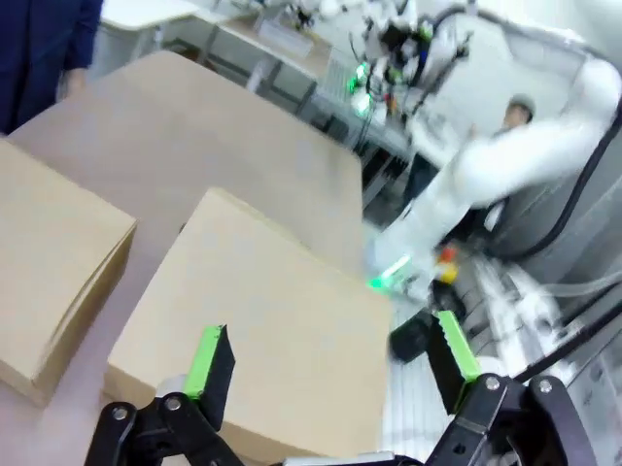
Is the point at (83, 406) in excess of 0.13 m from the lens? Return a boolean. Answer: true
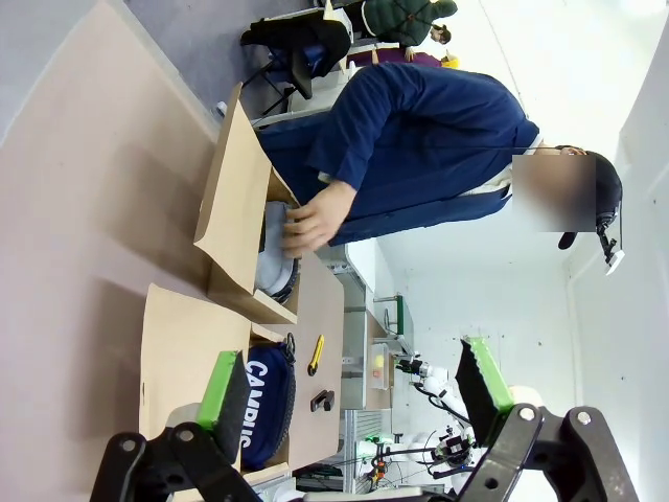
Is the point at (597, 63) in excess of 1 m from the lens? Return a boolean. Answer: true
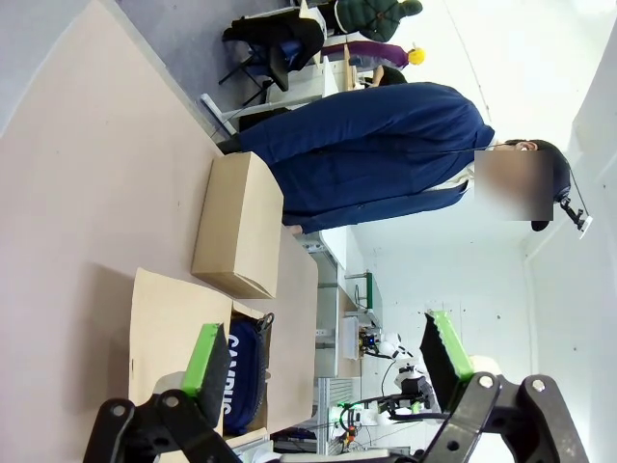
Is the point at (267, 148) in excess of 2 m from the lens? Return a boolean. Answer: false
